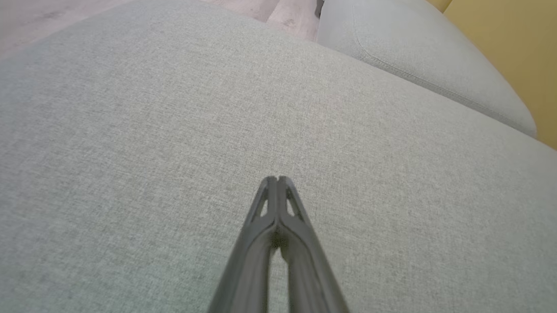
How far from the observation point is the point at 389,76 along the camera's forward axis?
1.263 feet

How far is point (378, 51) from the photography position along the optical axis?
0.56 meters

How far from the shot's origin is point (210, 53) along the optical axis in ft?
0.87

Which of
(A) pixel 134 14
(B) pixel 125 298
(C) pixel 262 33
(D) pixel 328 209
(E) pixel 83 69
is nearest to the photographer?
(B) pixel 125 298

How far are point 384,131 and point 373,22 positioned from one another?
53.4cm

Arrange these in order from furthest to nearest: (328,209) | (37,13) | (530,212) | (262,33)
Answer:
(37,13) → (262,33) → (530,212) → (328,209)

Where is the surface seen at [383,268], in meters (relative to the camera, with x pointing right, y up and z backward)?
(0.070, -0.075, -0.162)

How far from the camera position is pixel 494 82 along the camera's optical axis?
64.8 cm

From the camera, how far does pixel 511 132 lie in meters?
0.39

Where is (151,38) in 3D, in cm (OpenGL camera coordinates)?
(-13.3, 12.3, -26.0)

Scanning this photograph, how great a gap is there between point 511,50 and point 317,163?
1.07 meters

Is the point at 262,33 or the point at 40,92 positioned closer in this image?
the point at 40,92

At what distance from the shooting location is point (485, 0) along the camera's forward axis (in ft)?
3.46

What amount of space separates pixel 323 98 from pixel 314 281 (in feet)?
0.75

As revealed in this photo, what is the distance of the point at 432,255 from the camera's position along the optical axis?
0.584 ft

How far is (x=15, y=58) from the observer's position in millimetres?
202

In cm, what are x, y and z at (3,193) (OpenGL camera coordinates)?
(-15.1, -2.0, -12.8)

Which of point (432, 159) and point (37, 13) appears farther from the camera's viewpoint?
point (37, 13)

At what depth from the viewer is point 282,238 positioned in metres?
0.08

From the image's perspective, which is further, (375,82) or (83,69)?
(375,82)

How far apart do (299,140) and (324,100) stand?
74 mm

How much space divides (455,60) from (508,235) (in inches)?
22.70

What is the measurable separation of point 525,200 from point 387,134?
16.8cm
